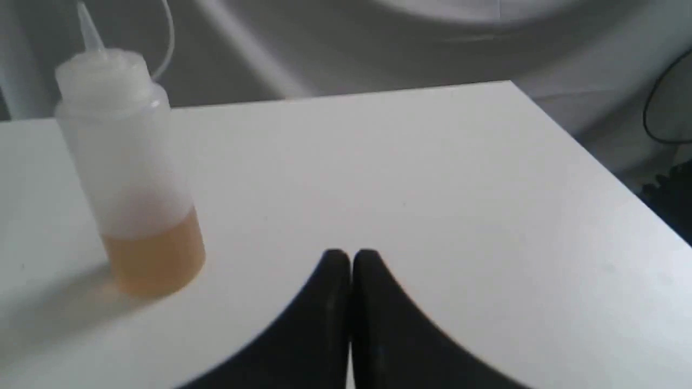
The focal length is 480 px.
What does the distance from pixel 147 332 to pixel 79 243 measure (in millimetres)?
125

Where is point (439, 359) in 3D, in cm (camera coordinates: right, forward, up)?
(1.3, 7.1, -2.6)

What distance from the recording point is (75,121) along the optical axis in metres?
0.270

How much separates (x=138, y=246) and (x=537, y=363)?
10.18 inches

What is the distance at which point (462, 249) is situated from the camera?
1.248ft

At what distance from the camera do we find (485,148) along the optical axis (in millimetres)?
527

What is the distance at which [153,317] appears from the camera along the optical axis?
0.318 meters

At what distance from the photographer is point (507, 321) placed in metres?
0.318

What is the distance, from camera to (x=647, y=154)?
132.1cm

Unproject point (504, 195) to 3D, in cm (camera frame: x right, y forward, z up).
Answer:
(14.5, 44.7, -1.2)

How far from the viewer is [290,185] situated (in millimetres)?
459

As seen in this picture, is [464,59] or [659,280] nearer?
[659,280]

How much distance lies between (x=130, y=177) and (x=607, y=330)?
313 millimetres

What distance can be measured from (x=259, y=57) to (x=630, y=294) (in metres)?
0.777

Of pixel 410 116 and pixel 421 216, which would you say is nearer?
pixel 421 216

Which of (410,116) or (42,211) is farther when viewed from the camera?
(410,116)

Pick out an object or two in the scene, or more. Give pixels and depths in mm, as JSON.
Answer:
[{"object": "squeeze bottle", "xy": [130, 178], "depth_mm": 291}]

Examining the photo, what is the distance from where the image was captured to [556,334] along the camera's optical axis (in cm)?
31.0
